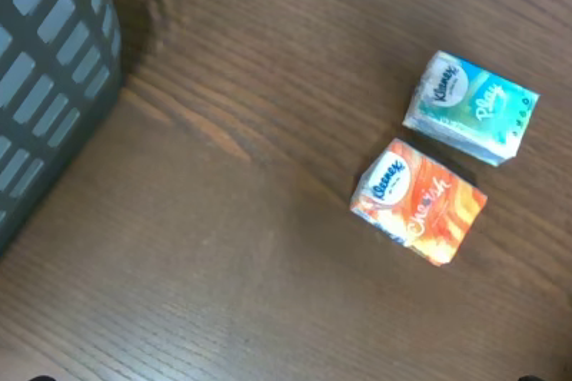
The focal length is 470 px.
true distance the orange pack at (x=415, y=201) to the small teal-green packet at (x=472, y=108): 0.07m
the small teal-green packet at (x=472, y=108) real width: 0.07m
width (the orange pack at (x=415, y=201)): 0.07m
